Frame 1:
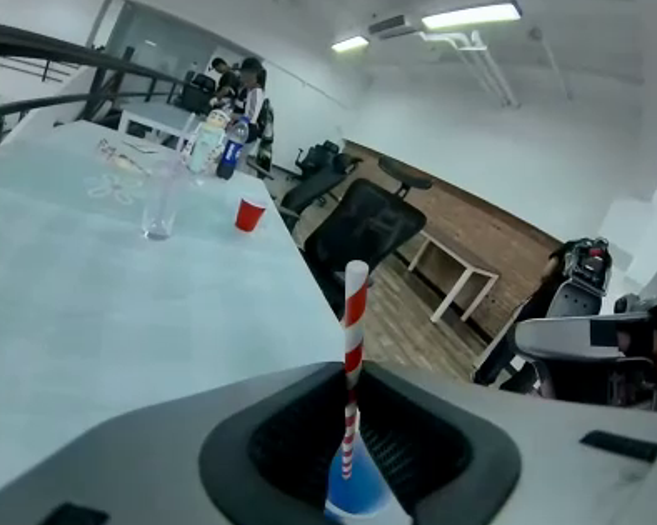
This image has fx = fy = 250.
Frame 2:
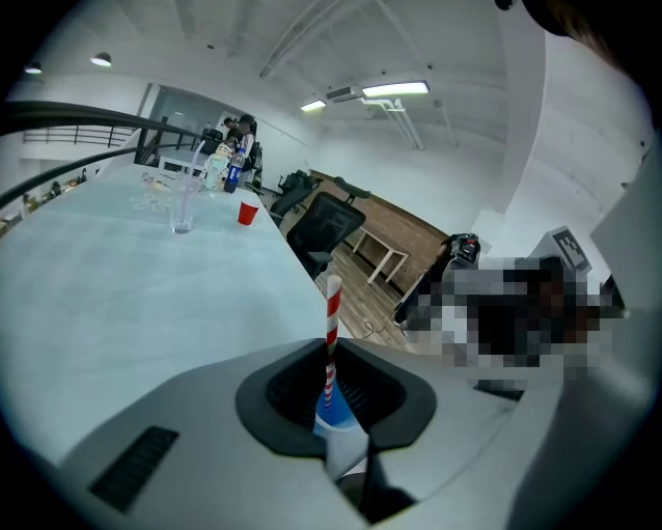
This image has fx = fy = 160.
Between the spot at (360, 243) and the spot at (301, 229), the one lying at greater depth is the spot at (360, 243).
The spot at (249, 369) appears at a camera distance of 6.4 centimeters.
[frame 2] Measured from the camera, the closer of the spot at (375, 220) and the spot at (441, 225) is the spot at (441, 225).
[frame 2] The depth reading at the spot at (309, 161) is 521.1 centimeters.
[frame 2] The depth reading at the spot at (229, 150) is 56.7 centimeters.
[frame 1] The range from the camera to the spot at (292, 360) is 34.9 centimeters.
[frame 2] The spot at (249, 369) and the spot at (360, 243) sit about 388.3 centimeters from each other.
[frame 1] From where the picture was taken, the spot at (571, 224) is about 203.3 centimeters away.
